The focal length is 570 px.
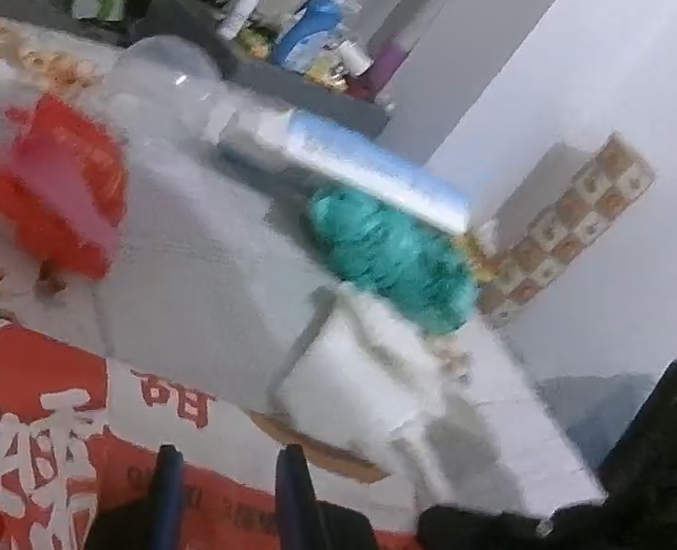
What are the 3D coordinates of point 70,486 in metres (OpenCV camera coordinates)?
(-0.056, 0.045, 0.105)

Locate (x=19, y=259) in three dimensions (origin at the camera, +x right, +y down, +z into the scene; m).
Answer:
(-0.122, -0.008, 0.196)

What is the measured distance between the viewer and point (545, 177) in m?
1.79

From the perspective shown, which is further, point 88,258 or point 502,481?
point 502,481

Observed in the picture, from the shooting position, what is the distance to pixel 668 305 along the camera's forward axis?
1.54m

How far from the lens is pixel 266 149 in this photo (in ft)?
1.09

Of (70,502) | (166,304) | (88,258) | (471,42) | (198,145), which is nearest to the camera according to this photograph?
(70,502)

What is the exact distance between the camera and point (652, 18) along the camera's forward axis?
1505mm

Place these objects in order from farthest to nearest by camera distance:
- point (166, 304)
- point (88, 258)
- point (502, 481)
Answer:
point (502, 481), point (166, 304), point (88, 258)

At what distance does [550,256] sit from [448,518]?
5.304ft

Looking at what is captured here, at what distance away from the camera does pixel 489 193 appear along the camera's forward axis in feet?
5.79

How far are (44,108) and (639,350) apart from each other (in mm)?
1754

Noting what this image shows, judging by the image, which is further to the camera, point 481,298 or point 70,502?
point 481,298

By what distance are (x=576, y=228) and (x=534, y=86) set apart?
0.43 metres

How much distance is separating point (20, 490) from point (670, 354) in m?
1.81

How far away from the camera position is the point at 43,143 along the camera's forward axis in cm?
21.2

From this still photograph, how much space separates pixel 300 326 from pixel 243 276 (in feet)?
0.12

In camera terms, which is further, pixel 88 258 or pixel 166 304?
pixel 166 304

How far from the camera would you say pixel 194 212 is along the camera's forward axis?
30.2 centimetres

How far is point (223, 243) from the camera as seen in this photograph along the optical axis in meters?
0.30

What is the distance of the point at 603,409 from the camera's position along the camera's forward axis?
149.4cm

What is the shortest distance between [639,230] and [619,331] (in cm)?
31.3

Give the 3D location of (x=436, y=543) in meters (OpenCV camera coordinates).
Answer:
(0.038, 0.093, 0.187)
